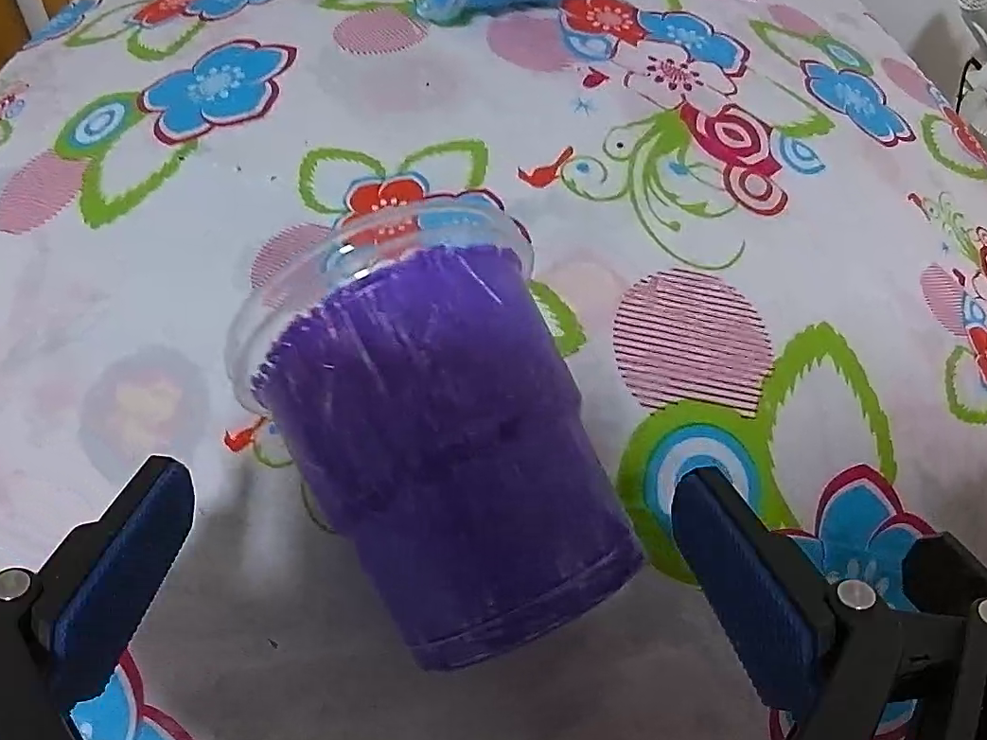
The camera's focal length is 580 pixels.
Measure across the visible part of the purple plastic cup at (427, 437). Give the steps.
Actual span ≈ 5.5 cm
Opposite edges: (307, 482), (574, 384)
Span in pixels = sqrt((574 - 307)^2 + (482 - 384)^2) = 284 px
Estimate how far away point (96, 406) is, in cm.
16.8
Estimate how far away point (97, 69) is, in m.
0.306
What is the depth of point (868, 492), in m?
0.138
